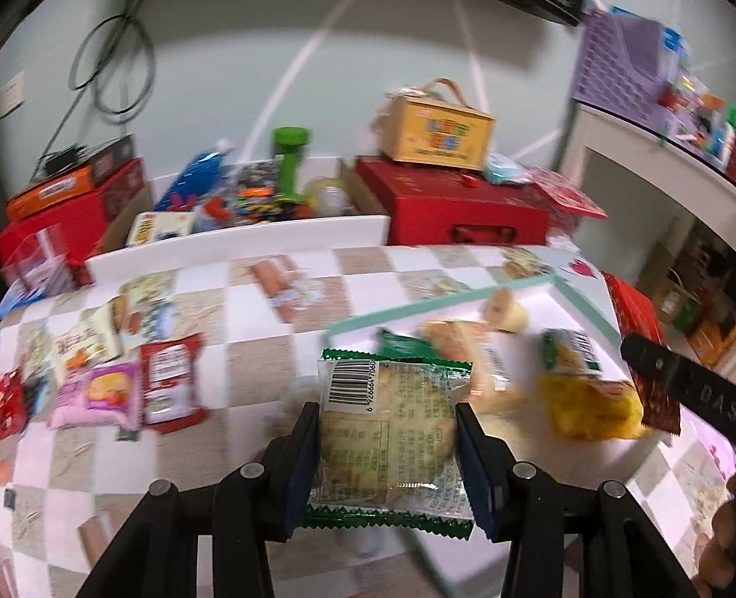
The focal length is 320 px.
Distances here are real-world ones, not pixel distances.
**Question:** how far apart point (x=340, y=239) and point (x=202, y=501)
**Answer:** 35.7 cm

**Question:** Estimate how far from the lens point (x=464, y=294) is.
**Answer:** 30.8 cm

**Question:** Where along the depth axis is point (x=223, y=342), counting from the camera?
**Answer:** 26.6 cm

